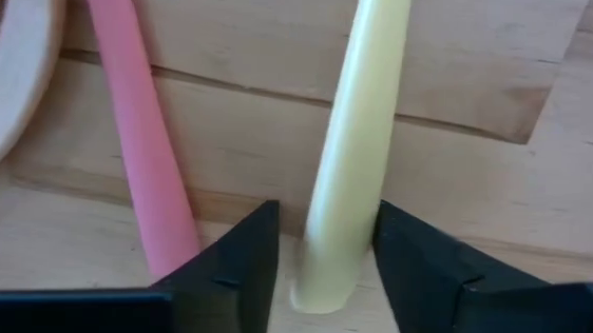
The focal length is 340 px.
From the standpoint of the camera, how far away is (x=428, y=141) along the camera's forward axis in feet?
0.260

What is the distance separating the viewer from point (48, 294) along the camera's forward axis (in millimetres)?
36

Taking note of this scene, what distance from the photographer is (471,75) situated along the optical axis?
0.242 feet

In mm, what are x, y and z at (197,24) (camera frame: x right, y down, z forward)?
(-20, -28, 68)

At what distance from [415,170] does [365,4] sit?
0.039m

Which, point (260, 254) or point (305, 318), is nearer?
point (260, 254)

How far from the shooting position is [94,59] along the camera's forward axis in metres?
0.070

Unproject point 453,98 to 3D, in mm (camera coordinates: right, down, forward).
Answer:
(35, -15, 76)

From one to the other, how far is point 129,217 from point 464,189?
0.082 meters

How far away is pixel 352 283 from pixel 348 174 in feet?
0.101

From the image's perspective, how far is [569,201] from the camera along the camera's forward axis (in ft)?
0.288

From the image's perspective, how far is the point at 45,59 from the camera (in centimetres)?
6.8

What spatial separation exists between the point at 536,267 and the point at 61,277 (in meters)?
0.129

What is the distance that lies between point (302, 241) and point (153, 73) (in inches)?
2.02

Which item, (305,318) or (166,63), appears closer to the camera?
(166,63)

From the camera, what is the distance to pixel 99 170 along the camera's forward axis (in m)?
0.078

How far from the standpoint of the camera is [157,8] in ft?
0.219

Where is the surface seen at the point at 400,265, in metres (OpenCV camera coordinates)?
(0.026, 0.024, 0.085)

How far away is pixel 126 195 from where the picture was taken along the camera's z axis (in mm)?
80

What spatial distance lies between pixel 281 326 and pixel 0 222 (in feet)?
0.248
